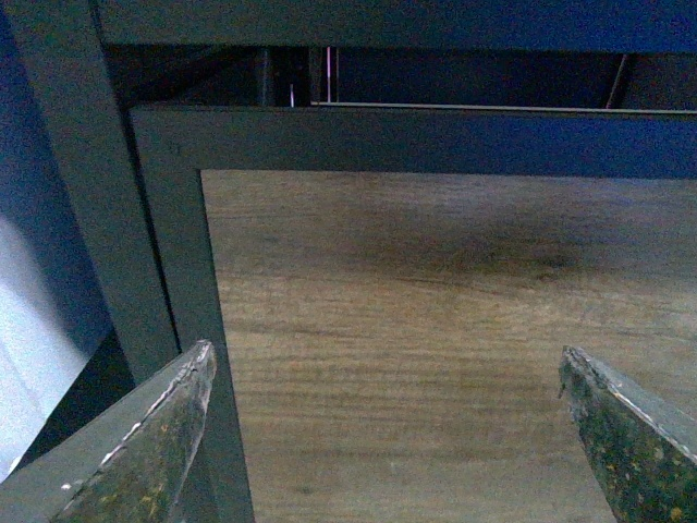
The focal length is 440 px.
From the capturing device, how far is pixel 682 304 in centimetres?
24.1

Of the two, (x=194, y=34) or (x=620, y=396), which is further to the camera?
(x=194, y=34)

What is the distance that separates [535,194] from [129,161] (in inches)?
7.53

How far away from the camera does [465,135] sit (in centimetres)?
18.0

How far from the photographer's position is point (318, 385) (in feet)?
0.933

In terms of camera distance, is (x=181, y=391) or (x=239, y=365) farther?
(x=239, y=365)

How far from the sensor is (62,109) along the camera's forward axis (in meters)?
0.184

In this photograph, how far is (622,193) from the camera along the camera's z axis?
8.21 inches

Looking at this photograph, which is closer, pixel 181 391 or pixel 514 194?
pixel 181 391

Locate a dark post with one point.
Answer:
(98, 218)

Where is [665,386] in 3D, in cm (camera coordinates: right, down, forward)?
(20.0, 7.6, 27.1)

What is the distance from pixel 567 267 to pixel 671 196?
57mm

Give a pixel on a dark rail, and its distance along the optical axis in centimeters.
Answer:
(436,136), 18.0 centimeters

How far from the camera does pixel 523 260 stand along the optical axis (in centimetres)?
23.0

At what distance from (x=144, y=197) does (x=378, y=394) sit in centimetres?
18.5

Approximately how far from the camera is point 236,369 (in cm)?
27.5

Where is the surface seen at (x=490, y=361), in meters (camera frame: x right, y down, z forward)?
(0.089, 0.059, 0.269)

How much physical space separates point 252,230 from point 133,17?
0.102m

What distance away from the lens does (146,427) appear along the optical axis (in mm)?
71
